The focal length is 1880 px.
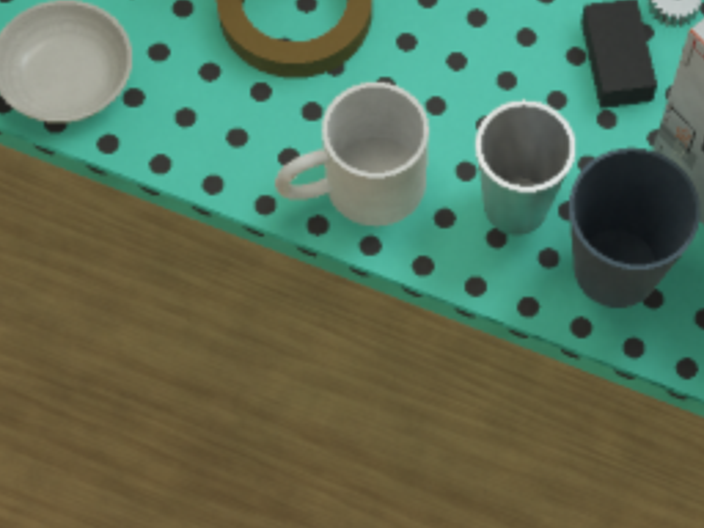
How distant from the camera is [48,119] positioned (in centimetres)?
134.1

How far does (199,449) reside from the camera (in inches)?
77.15

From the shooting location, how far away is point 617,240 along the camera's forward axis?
1.323 m

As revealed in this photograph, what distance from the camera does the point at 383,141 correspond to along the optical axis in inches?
53.29

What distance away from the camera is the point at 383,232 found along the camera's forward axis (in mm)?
1333
